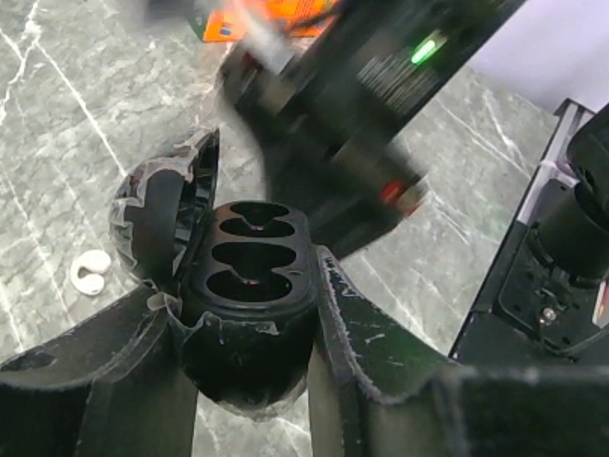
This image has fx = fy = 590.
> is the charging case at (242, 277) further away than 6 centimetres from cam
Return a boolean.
true
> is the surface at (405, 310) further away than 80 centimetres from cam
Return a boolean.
false
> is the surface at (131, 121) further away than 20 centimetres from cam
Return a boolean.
true
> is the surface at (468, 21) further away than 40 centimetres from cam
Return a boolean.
false
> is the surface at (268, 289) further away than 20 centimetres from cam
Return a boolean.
false
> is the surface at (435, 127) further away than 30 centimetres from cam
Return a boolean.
true
